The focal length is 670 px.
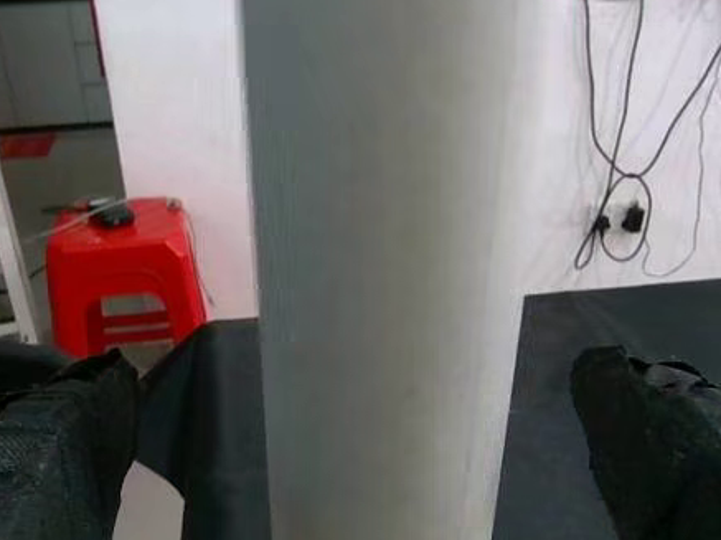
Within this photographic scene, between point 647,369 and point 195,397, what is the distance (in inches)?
12.97

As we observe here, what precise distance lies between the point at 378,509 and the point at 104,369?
0.04m

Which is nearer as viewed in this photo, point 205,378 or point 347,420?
point 347,420

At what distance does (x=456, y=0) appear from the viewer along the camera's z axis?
0.227 ft

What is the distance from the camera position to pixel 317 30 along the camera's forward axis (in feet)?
0.23

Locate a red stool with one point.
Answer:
(119, 273)

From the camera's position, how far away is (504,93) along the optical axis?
7.6 cm

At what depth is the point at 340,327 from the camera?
8.2 cm

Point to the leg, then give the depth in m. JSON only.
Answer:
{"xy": [398, 299], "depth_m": 0.080}

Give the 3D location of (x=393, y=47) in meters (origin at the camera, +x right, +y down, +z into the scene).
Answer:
(0.003, -0.023, 0.070)

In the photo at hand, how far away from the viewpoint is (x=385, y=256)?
78mm

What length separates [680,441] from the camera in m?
0.08

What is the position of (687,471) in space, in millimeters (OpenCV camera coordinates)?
(36, 23, 77)

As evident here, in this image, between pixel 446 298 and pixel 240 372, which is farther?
pixel 240 372

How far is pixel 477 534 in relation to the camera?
103 mm

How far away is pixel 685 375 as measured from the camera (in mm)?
90

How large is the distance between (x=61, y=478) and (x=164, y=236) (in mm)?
1146

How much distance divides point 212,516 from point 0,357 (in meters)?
0.12
